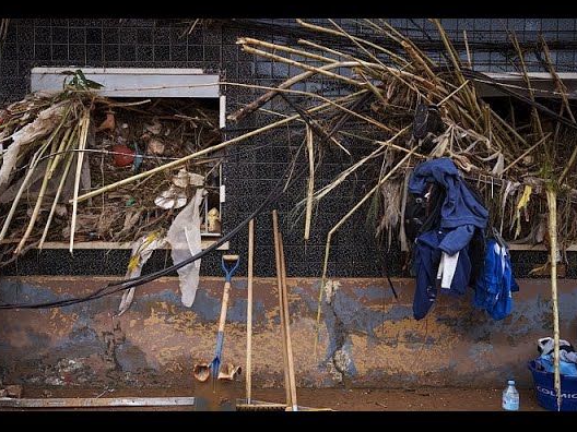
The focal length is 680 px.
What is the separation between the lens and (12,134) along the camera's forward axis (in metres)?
5.21

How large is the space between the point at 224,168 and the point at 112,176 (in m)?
1.00

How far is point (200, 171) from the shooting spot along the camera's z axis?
5943mm

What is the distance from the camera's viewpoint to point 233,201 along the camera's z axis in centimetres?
571

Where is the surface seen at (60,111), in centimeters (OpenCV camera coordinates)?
(-179, -82, 533)

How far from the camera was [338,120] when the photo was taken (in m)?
5.27

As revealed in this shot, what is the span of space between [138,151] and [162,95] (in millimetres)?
561

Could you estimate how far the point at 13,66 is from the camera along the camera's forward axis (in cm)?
564

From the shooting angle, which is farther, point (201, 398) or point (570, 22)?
point (570, 22)

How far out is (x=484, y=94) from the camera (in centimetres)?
568

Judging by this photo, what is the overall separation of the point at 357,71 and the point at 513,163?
1.39 m

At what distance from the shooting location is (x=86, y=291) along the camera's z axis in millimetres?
5621

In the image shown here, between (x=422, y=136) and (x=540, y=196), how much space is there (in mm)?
1086

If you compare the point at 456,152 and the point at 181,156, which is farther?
the point at 181,156

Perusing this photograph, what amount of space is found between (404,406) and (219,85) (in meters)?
3.03

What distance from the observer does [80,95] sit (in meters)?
5.45

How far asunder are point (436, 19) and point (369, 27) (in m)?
0.56

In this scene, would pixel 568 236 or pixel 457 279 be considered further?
pixel 568 236

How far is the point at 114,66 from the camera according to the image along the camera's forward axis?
5.66 metres

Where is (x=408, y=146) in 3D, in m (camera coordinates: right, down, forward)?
(0.90, -0.52, 5.12)

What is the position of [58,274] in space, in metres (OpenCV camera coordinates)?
(-1.94, 0.49, 5.70)
